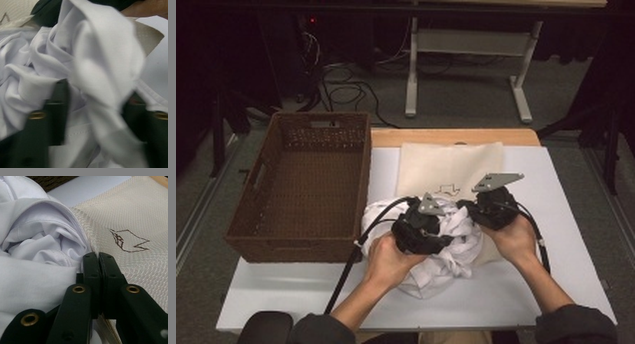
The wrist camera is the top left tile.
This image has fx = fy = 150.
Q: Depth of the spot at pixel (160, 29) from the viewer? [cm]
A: Maybe 33.1 centimetres.
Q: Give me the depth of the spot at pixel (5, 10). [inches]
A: About 10.8 inches from the camera.
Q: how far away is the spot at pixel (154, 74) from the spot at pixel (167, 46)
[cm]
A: It comes to 8.0 centimetres.
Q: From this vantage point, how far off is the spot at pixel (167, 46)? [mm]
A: Depth: 309 millimetres.
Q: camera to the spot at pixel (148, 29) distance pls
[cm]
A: Around 18.1 centimetres.
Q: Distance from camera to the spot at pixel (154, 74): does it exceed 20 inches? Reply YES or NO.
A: NO
